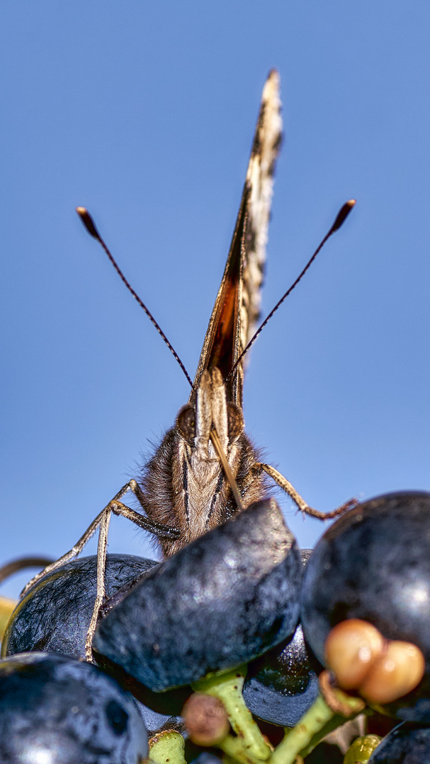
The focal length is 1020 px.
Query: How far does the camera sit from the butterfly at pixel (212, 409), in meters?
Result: 0.073 meters
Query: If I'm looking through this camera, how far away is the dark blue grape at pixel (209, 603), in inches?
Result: 2.0 inches
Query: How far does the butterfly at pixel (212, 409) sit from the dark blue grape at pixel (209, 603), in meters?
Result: 0.024 meters
